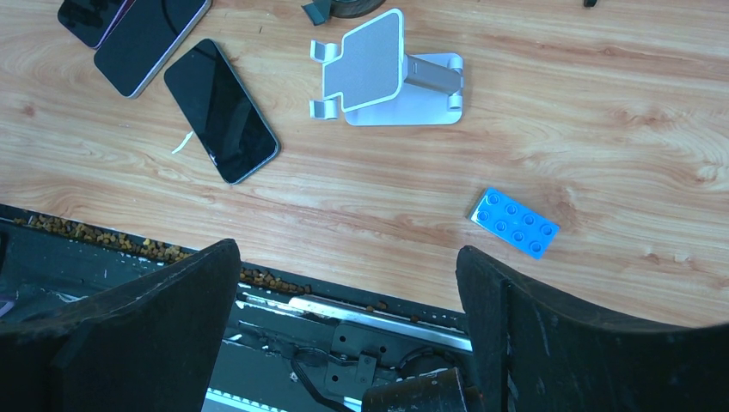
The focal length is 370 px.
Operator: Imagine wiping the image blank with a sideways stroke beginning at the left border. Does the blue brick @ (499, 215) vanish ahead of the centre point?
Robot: no
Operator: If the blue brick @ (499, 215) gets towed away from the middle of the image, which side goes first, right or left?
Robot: right
